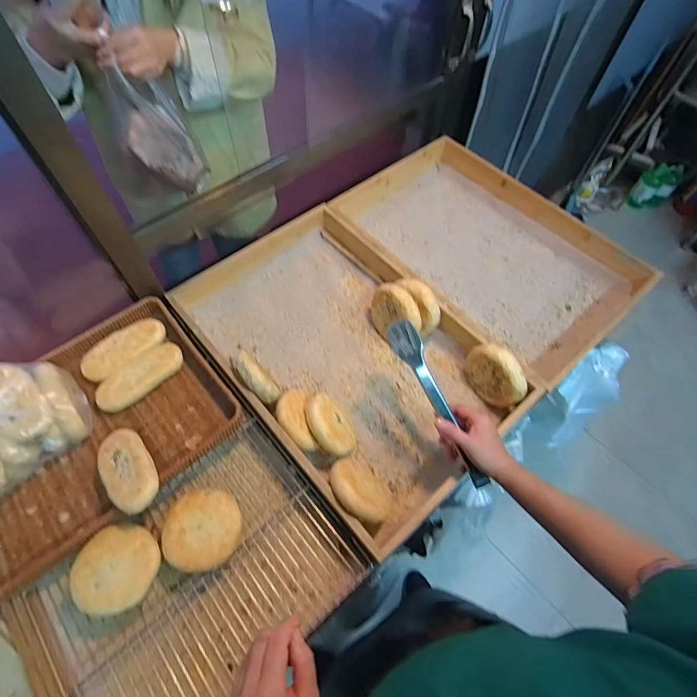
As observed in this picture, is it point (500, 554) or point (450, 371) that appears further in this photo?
point (500, 554)

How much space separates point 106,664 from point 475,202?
45.40 inches

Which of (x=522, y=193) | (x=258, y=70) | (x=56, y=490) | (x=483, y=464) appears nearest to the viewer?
(x=483, y=464)

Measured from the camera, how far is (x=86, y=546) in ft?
1.856

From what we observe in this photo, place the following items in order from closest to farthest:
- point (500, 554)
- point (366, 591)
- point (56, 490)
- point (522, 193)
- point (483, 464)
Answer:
point (483, 464)
point (56, 490)
point (366, 591)
point (522, 193)
point (500, 554)

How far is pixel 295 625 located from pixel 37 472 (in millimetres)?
512

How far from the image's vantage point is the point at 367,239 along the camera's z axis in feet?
2.821

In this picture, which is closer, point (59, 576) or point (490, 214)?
point (59, 576)

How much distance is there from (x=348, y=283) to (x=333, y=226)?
151 mm

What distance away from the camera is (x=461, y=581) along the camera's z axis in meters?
1.361

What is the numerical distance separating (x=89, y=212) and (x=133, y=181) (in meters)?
0.563

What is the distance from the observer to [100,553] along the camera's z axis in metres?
0.561

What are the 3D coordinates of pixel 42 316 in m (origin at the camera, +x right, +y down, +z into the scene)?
(-0.586, -0.061, 0.759)

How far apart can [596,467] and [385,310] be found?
4.526 ft

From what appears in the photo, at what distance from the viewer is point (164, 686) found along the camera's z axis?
52.2cm

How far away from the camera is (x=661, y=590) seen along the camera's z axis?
354mm

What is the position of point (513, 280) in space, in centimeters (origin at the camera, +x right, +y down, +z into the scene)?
(38.5, -15.8, 93.1)

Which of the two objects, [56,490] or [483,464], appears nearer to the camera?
[483,464]

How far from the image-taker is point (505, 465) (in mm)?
554

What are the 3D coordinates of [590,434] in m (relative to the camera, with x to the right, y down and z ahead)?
(0.970, 0.344, 1.599)

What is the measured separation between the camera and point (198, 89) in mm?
796

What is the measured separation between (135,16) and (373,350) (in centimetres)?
80.3

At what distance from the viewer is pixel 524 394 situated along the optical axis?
68.6cm
